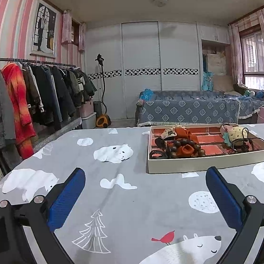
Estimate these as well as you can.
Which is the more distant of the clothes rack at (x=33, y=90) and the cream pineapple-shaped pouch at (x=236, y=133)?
clothes rack
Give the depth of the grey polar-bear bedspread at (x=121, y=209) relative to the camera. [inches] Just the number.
8.3
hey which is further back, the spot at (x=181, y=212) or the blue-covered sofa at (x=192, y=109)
blue-covered sofa at (x=192, y=109)
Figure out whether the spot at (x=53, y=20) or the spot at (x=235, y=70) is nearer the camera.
spot at (x=53, y=20)
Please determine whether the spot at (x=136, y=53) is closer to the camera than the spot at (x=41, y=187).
no
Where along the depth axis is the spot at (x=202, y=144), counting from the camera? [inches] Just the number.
15.9
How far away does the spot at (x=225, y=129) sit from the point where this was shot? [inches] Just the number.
15.9
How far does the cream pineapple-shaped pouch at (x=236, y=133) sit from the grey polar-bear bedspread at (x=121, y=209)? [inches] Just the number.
13.8
